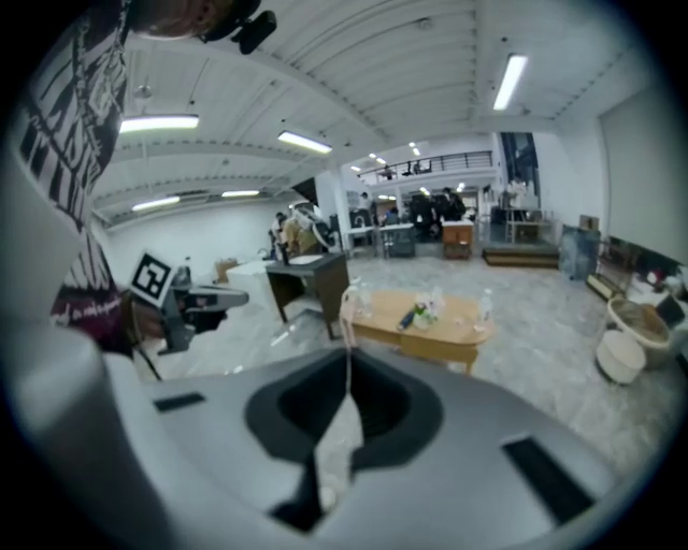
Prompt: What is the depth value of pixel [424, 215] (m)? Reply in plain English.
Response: Roughly 3.81m from the viewpoint.

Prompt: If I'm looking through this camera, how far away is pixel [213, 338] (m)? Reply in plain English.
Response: Somewhere near 1.71m.

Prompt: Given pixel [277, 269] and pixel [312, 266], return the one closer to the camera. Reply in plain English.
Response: It looks like pixel [312, 266] is nearer.

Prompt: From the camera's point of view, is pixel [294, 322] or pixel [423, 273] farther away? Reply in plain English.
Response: I think pixel [423, 273].

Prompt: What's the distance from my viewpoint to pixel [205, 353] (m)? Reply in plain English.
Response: 1.42m, roughly.

